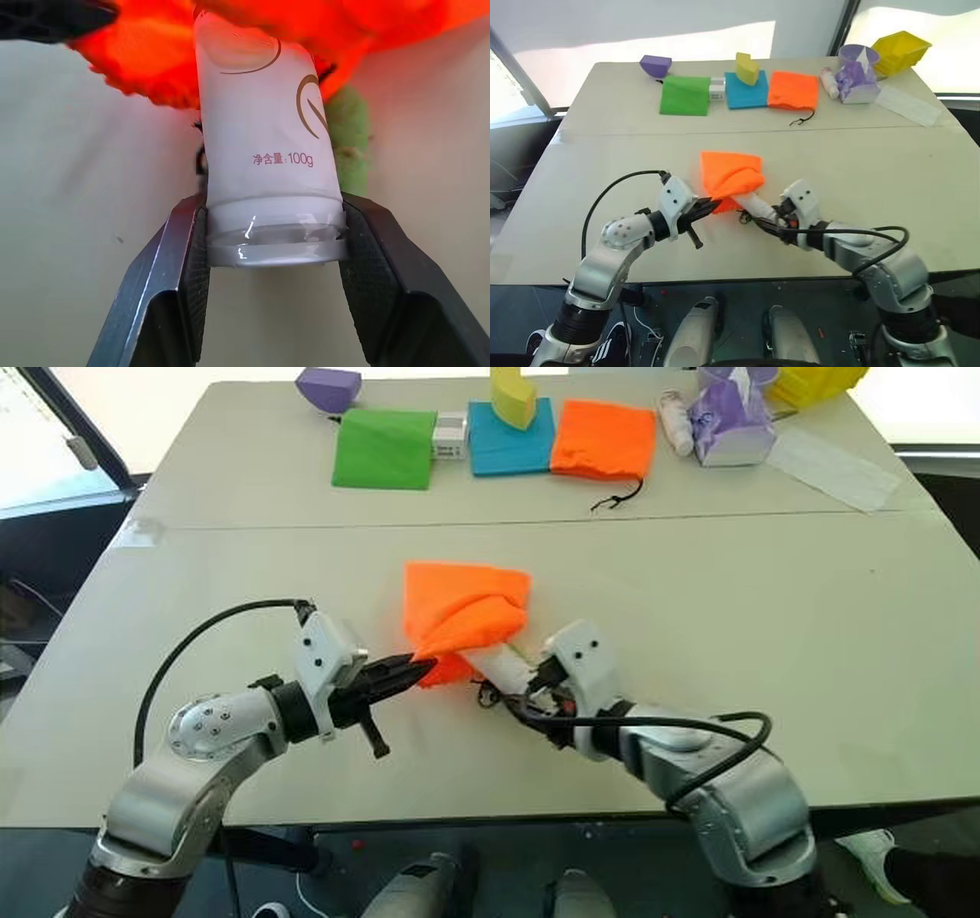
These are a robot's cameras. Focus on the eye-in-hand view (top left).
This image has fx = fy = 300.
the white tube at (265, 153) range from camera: 8.1 centimeters
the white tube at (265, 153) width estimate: 3.8 centimeters
